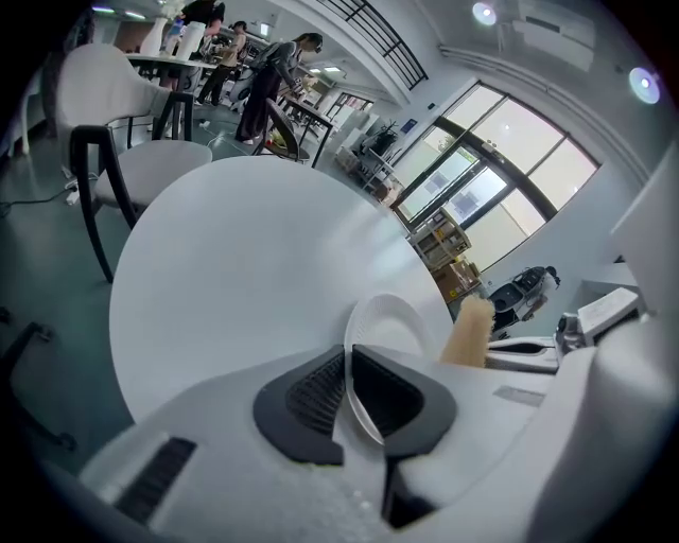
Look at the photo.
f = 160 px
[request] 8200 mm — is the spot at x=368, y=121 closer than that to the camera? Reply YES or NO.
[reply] YES.
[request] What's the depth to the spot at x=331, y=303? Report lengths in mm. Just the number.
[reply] 133
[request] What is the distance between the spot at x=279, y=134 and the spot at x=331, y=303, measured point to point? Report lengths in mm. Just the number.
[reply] 1414
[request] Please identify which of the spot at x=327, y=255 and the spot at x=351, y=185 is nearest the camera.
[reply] spot at x=327, y=255
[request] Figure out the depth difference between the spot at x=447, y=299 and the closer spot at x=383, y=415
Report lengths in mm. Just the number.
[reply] 2434
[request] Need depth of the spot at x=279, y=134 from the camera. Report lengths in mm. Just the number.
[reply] 950
